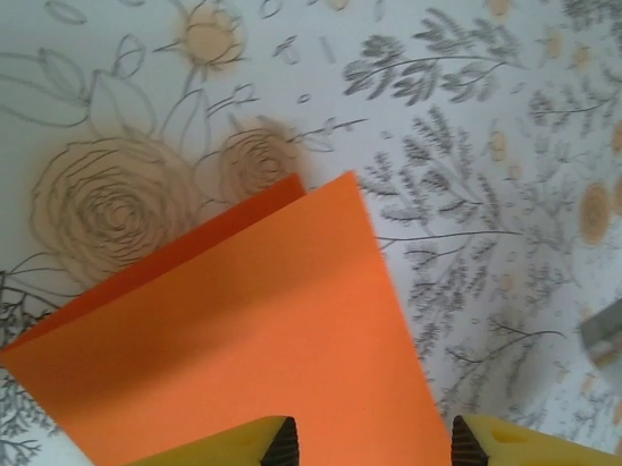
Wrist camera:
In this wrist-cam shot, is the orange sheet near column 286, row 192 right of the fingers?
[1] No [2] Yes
1
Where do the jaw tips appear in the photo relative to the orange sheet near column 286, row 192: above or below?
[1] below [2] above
1
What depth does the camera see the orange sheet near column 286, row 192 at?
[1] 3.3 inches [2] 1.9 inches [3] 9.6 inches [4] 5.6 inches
4
